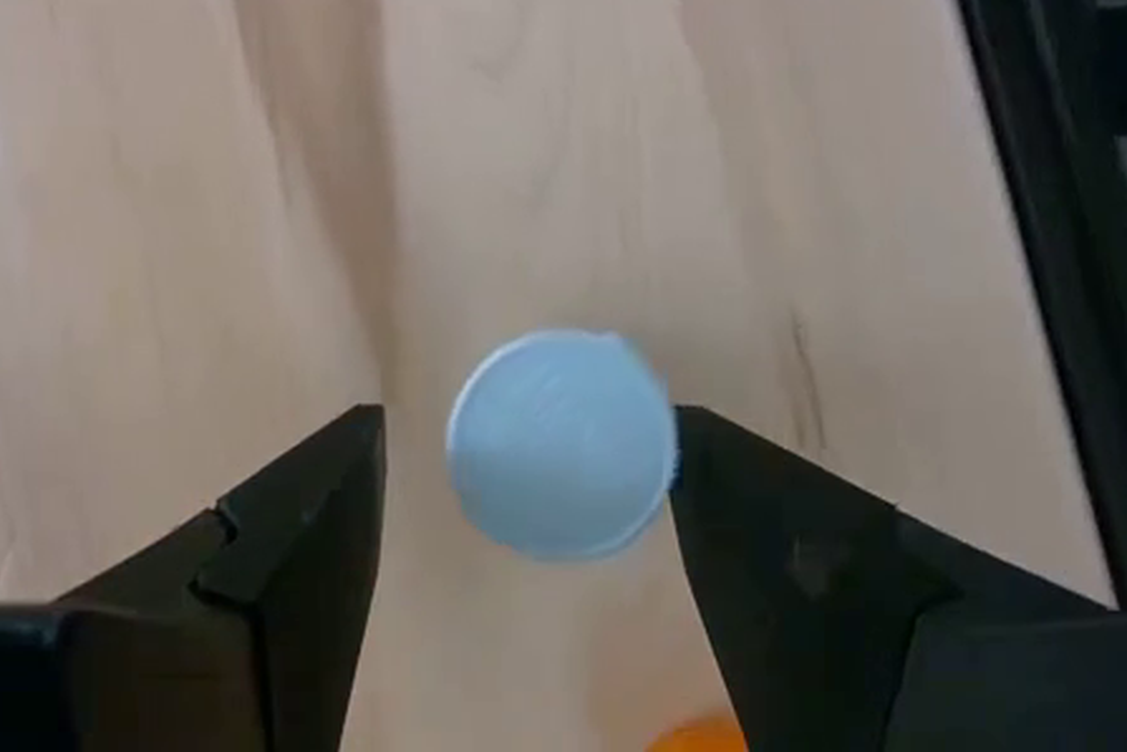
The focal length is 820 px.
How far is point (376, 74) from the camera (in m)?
0.155
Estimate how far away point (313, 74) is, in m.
0.155
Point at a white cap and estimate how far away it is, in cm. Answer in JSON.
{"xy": [558, 437], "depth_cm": 9.0}
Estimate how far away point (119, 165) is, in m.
0.155
